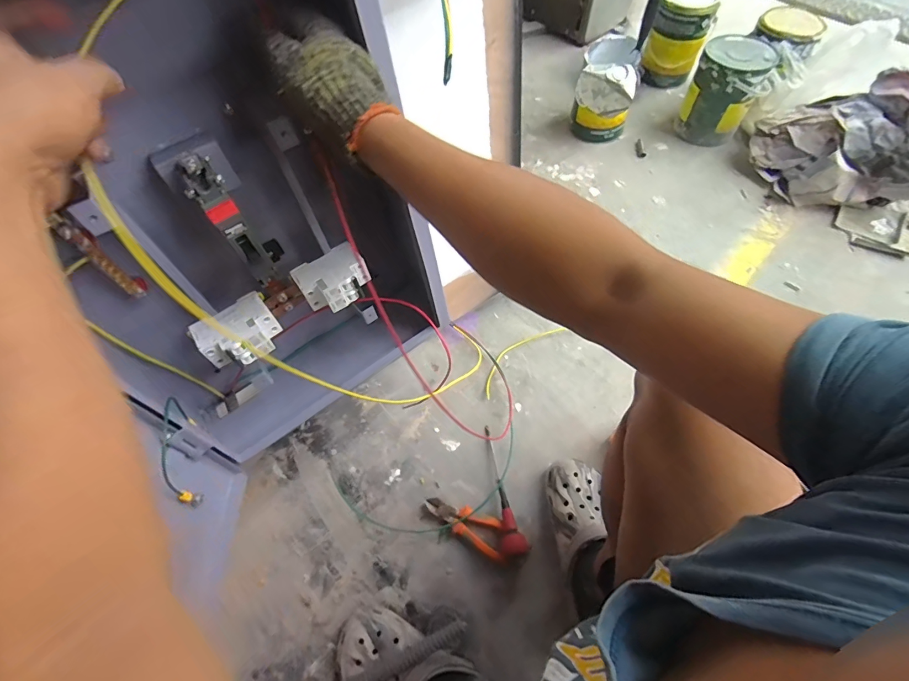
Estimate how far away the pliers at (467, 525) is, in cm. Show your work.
Opposite edges: (424, 502), (505, 557)
True size parallel to the image plane ≈ 16.2 cm
Apparent size = √((505 - 424)² + (557 - 502)²) = 98 px
Focal length ≈ 410 px
Depth = focal length × true size / apparent size = 410 × 16.2 / 98 = 67.8 cm
